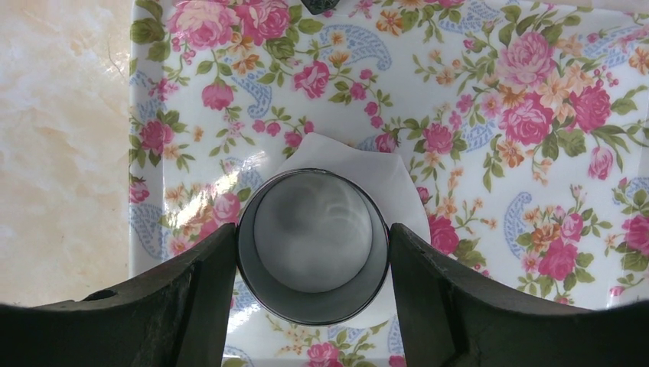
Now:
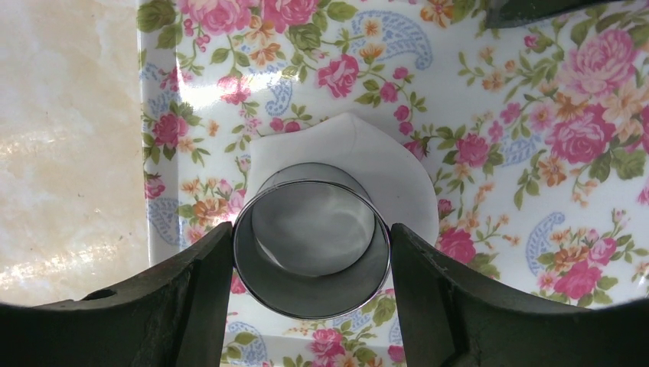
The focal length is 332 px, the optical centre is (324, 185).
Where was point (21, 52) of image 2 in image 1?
out of view
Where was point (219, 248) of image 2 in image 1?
on the gripper
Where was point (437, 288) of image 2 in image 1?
on the gripper
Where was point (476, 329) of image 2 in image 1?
on the gripper
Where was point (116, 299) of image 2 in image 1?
on the gripper
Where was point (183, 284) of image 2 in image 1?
on the gripper
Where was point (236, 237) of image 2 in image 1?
on the gripper
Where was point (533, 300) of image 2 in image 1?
on the gripper
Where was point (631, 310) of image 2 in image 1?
on the gripper
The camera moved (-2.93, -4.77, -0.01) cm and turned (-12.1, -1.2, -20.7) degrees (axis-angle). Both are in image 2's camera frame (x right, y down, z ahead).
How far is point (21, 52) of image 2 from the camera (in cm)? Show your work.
In image 1: out of view, so can't triangulate
Depth ≈ 15.6 cm
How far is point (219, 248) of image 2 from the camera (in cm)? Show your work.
In image 1: it moves with the camera, so can't triangulate
Depth ≈ 11.2 cm
